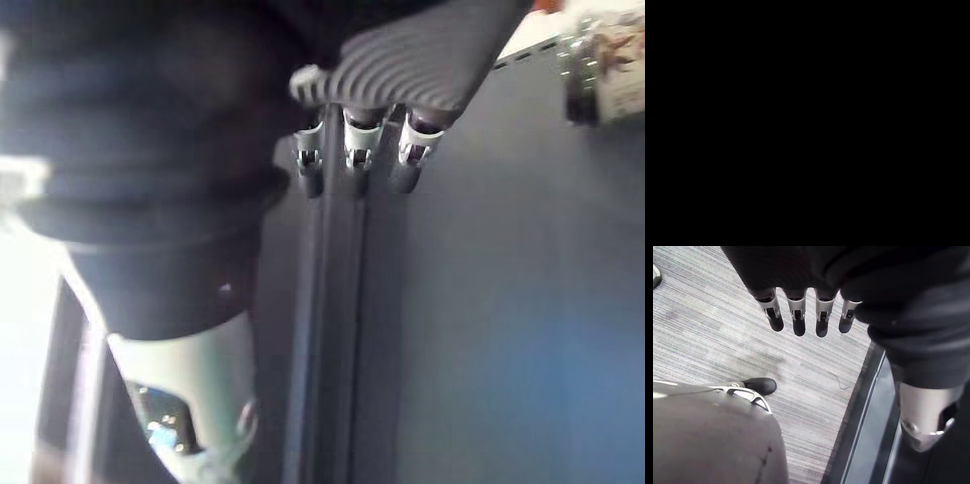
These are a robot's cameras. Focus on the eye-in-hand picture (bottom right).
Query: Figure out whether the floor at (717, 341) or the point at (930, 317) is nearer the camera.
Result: point at (930, 317)
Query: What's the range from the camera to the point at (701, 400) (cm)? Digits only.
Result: 15.0
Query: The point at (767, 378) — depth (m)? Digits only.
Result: 0.561
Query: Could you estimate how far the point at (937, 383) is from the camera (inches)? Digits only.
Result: 2.7
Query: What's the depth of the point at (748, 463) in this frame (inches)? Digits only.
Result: 4.0
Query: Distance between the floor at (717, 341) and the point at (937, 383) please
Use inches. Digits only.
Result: 24.8
